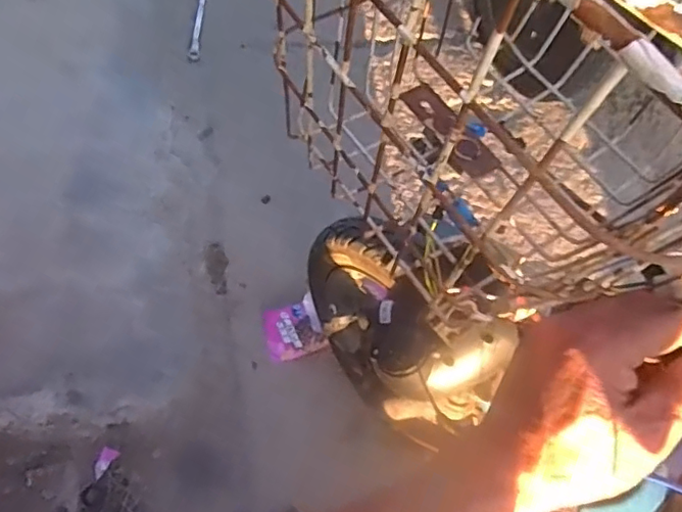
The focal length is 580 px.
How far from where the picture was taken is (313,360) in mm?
901

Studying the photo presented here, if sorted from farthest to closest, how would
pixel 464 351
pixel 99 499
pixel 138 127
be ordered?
1. pixel 138 127
2. pixel 99 499
3. pixel 464 351

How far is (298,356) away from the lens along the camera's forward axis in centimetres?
90.7

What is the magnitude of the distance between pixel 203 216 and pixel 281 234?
0.151m

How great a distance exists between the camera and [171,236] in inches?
39.32

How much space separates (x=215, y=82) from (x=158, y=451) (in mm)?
765

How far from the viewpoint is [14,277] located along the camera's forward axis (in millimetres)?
868

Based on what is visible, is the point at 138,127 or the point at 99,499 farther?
the point at 138,127

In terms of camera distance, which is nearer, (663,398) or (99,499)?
(663,398)

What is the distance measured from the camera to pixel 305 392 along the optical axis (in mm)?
878

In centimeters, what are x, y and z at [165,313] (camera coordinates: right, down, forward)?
(-28.6, 9.3, 92.3)

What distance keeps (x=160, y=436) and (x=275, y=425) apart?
0.171 m

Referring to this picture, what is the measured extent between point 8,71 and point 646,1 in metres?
1.172

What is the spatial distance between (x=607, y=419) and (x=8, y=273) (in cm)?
87.5

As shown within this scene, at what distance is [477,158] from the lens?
45.3 centimetres

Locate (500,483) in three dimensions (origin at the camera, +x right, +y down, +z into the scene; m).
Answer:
(0.076, 0.110, 0.289)

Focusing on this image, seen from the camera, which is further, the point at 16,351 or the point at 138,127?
the point at 138,127

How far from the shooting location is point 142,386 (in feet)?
2.785

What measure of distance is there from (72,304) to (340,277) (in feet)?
1.440

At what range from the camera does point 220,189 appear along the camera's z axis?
3.508 ft

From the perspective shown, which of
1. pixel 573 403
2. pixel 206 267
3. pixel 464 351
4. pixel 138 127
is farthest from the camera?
pixel 138 127

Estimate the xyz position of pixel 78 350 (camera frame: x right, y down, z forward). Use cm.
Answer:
(-39.6, 14.1, 84.2)

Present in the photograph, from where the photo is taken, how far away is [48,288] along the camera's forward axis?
884 mm
